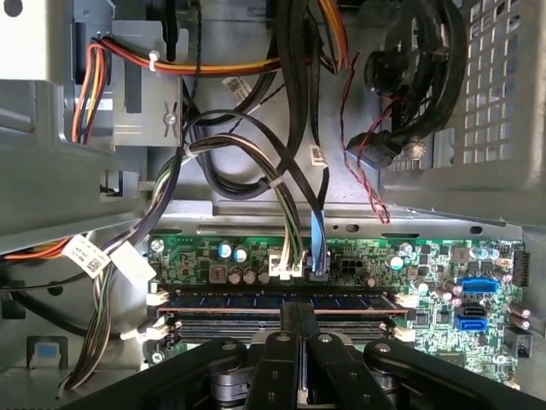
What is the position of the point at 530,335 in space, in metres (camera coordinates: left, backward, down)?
(-0.162, -0.211, 0.080)

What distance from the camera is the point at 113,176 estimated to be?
212 mm

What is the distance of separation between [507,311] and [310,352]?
0.601 ft

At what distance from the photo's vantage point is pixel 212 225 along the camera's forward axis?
220 millimetres

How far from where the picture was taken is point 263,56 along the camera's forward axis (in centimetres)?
21.7

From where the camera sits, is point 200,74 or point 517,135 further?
point 200,74

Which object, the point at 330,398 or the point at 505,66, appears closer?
the point at 330,398

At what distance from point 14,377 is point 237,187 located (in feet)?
0.629

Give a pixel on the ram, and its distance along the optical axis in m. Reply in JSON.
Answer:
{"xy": [273, 298], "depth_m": 0.197}

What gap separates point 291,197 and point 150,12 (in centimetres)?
11.9

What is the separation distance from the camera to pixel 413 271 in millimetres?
216

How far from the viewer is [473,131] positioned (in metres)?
0.121

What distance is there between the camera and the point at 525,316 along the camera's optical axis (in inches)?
8.25

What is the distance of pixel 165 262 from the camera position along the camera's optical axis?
214 millimetres

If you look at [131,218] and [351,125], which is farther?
[351,125]

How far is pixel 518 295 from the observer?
0.221 meters

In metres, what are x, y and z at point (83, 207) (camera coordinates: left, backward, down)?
(0.076, -0.134, 0.000)

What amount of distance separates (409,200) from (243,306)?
4.23 inches
